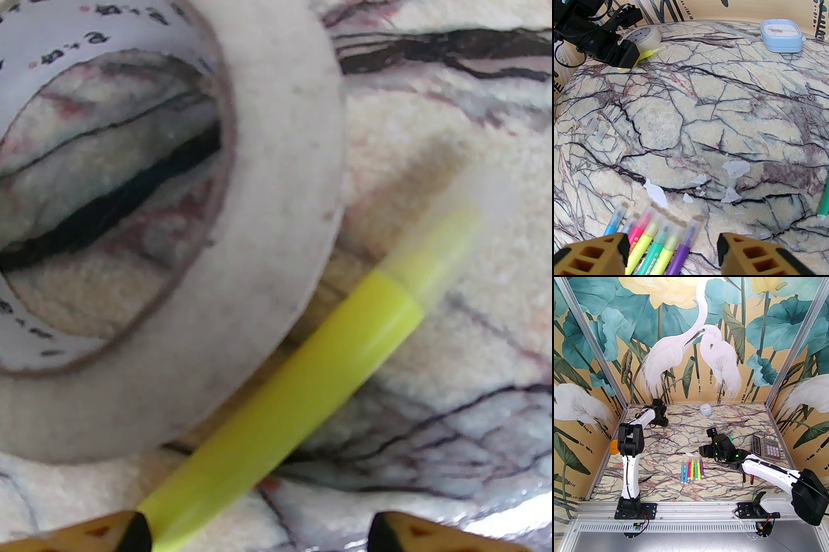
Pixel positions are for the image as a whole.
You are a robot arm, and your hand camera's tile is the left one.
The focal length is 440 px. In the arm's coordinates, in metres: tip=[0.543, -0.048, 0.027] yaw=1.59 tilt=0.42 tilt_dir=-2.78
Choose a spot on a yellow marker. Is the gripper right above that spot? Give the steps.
Yellow marker: pixel (297, 395)
Spot straight below the gripper: (239, 507)
Offset right in the image ≈ 0.014 m
Offset up in the image ≈ 0.030 m
Image right, in the arm's axes = (cos(yaw), sin(yaw)) = (cos(1.59), sin(1.59)) = (-0.019, 1.000)
Image up, in the arm's axes = (-sin(yaw), cos(yaw)) = (-1.000, -0.019)
Move = offset right · image right + offset up · image up = 0.014 · (-0.019, 1.000) + 0.030 · (-1.000, -0.019) = (-0.030, 0.013) m
Target = tip + move = (0.543, -0.048) + (-0.030, 0.013) = (0.513, -0.035) m
Length of the move = √((-0.030)² + 0.013²) = 0.033 m
Lined up (within 0.02 m)? 0.033 ≥ 0.02, so no
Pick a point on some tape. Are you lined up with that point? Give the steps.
Tape: pixel (285, 162)
Spot straight below the gripper: (239, 507)
Offset right in the image ≈ 0.011 m
Offset up in the image ≈ 0.070 m
Image right, in the arm's axes = (cos(yaw), sin(yaw)) = (cos(1.59), sin(1.59)) = (-0.019, 1.000)
Image up, in the arm's axes = (-sin(yaw), cos(yaw)) = (-1.000, -0.019)
Move = offset right · image right + offset up · image up = 0.011 · (-0.019, 1.000) + 0.070 · (-1.000, -0.019) = (-0.070, 0.010) m
Target = tip + move = (0.543, -0.048) + (-0.070, 0.010) = (0.473, -0.038) m
Length of the move = √((-0.070)² + 0.010²) = 0.071 m
Lined up (within 0.02 m)? 0.071 ≥ 0.02, so no
